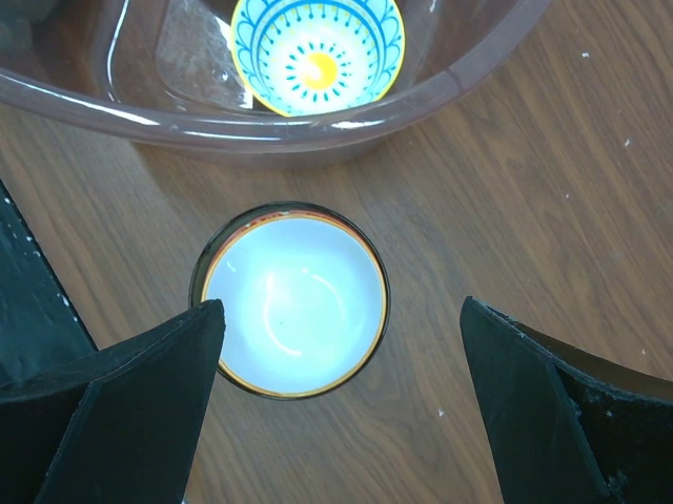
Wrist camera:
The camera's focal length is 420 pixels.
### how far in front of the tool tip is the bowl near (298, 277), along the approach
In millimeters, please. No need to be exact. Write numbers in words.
Eighty-eight millimetres.

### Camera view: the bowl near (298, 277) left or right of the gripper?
Left.

